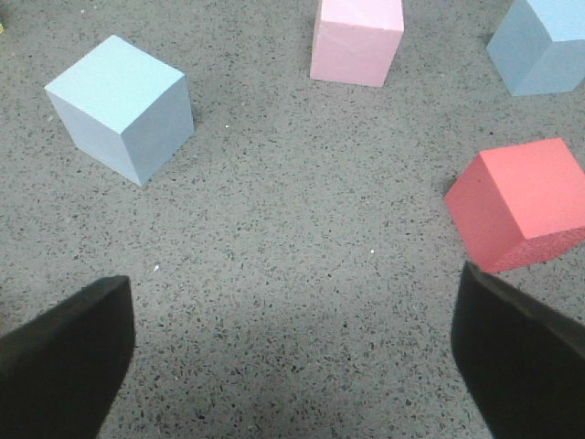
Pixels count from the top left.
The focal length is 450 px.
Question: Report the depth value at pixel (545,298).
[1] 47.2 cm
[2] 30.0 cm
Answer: [2] 30.0 cm

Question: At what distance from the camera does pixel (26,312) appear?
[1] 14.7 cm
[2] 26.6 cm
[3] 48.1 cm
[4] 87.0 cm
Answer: [2] 26.6 cm

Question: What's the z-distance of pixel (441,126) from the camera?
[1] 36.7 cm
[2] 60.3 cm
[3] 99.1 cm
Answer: [1] 36.7 cm

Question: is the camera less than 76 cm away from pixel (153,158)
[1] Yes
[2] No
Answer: [1] Yes

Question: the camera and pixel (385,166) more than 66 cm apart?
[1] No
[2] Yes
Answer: [1] No

